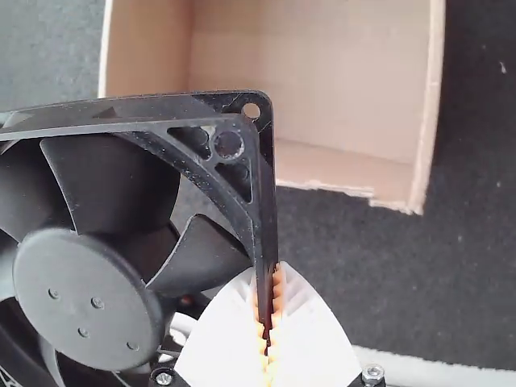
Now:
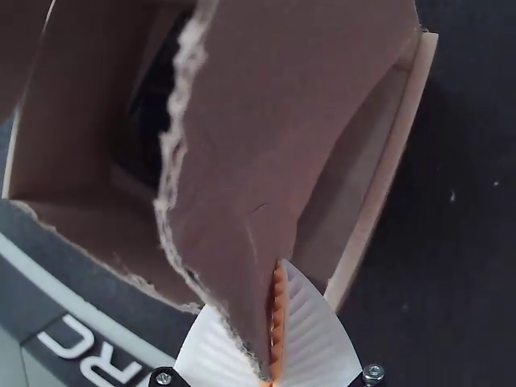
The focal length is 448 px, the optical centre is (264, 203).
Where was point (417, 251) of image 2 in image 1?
[493, 127]
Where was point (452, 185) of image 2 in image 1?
[502, 62]
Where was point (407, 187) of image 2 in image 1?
[468, 72]
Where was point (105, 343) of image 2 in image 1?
hidden
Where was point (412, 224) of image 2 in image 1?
[482, 103]
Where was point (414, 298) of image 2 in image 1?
[503, 174]
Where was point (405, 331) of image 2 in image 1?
[505, 210]
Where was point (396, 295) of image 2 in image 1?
[488, 175]
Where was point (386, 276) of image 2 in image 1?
[474, 158]
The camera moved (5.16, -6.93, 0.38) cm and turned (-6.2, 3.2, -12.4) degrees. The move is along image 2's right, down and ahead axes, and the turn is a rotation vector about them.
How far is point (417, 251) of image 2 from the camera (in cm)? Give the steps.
Match in image 1: (493, 127)
Lens distortion: too large to triangulate
Depth by eye ~ 23.4 cm
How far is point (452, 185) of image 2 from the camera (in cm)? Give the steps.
Match in image 1: (502, 62)
Lens distortion: too large to triangulate
Depth by eye ~ 21.7 cm
